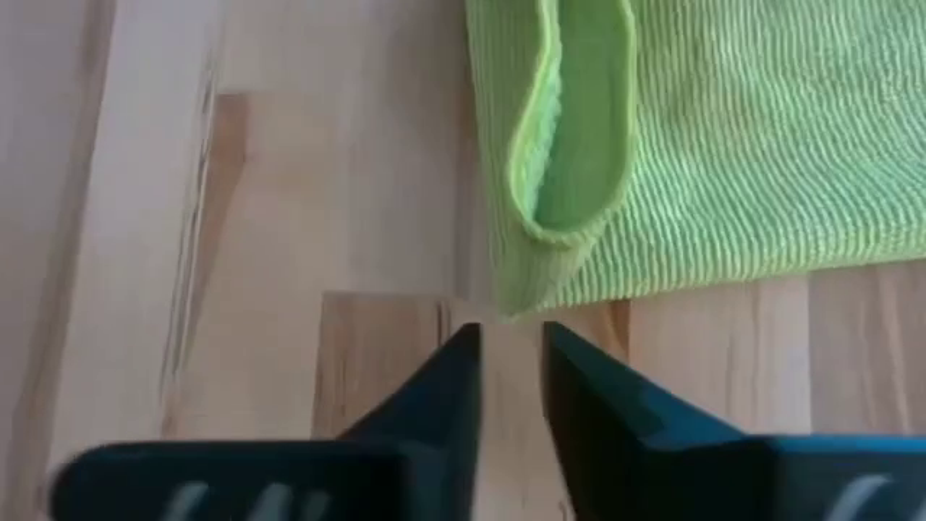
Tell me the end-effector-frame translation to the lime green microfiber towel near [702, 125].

Right by 0.051 m, then up by 0.046 m, then forward by 0.033 m

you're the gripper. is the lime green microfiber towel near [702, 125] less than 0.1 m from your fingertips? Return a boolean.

True

